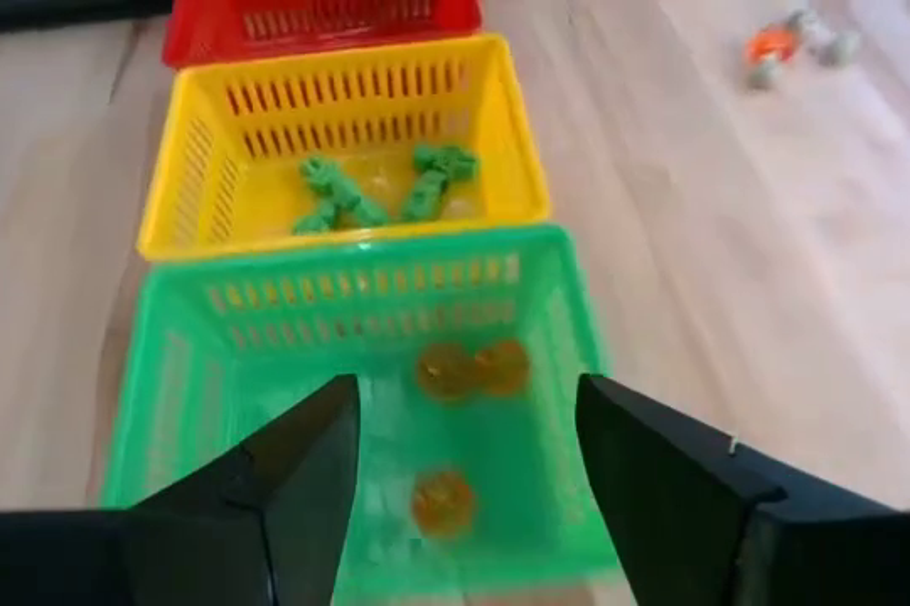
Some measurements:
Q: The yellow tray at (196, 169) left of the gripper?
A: yes
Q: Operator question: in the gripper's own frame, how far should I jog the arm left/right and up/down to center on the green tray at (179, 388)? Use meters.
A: The alignment correction needed for the green tray at (179, 388) in the gripper frame is 0.098 meters left and 0.041 meters down.
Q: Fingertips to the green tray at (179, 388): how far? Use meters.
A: From the fingertips, the distance to the green tray at (179, 388) comes to 0.129 meters.
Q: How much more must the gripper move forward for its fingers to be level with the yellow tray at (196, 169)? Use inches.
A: Along the tool axis, the yellow tray at (196, 169) sits beyond the tool tip by 6.0 inches.
